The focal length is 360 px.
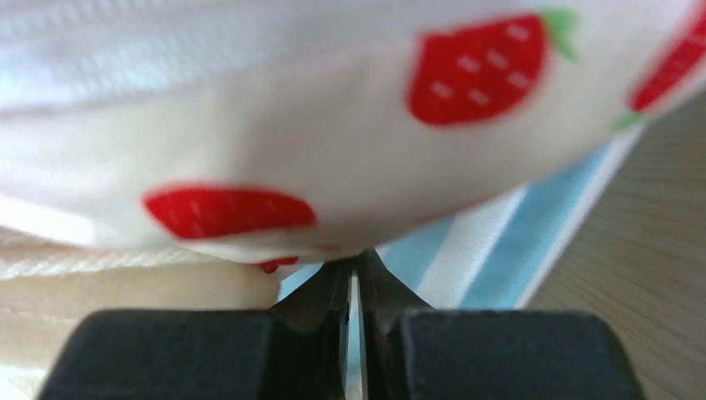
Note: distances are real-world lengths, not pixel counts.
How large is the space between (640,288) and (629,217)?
39mm

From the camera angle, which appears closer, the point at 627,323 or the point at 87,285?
the point at 87,285

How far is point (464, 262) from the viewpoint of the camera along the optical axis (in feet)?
0.507

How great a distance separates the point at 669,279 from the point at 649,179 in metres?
0.055

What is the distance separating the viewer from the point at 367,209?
0.259 ft

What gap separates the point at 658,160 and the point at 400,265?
4.98 inches

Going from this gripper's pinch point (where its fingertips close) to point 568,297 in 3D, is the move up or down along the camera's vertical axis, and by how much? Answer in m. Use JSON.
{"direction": "down", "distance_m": 0.026}

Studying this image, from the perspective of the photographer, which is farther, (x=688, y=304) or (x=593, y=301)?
(x=593, y=301)

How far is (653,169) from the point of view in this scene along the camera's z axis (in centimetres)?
16.1

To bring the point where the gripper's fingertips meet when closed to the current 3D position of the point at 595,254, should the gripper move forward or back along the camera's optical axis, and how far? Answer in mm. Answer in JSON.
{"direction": "forward", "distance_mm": 19}

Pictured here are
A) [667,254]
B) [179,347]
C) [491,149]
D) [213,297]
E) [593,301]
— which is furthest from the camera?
[593,301]

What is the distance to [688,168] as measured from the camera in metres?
0.143

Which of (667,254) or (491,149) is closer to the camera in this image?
(491,149)

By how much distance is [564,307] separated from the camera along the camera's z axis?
0.169 m

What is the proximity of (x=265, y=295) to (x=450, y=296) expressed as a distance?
86 millimetres

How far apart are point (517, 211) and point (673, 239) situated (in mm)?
55

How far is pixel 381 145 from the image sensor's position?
69 mm

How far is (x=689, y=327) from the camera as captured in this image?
11.1cm

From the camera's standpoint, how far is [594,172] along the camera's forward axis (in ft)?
0.449

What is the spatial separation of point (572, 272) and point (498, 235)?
0.192 feet

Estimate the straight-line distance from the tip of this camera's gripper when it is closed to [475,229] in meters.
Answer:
0.052

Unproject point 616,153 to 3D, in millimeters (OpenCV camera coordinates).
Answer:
(101, -20, 138)

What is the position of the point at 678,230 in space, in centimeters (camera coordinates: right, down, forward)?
(12.0, 1.0, 13.2)

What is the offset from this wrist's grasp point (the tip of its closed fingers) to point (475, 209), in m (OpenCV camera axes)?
(0.051, -0.016, 0.002)

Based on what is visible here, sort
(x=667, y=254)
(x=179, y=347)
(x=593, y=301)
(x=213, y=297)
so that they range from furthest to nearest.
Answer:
(x=593, y=301)
(x=667, y=254)
(x=213, y=297)
(x=179, y=347)

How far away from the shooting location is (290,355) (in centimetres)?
3.8

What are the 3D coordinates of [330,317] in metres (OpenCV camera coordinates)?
(-0.005, 0.022, 0.071)
